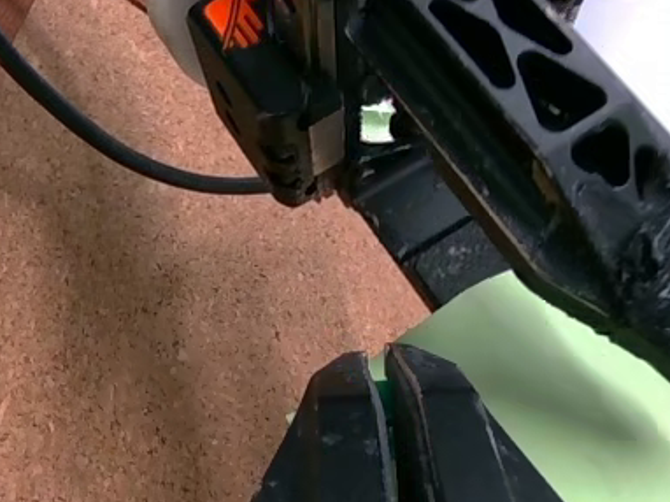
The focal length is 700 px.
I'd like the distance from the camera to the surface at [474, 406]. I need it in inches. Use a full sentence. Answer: In this image, the depth of the surface at [474, 406] is roughly 3.0in.
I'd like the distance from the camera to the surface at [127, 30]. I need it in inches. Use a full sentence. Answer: The depth of the surface at [127, 30] is 10.6in.
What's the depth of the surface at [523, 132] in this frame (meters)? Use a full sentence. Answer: The distance from the camera to the surface at [523, 132] is 0.087m.
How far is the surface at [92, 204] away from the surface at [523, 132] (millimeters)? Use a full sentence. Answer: In the real scene, the surface at [92, 204] and the surface at [523, 132] are separated by 149mm, point to point.
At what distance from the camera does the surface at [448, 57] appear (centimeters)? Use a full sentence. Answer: Along the camera's viewing axis, the surface at [448, 57] is 9.2cm out.
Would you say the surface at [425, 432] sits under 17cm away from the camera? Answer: yes
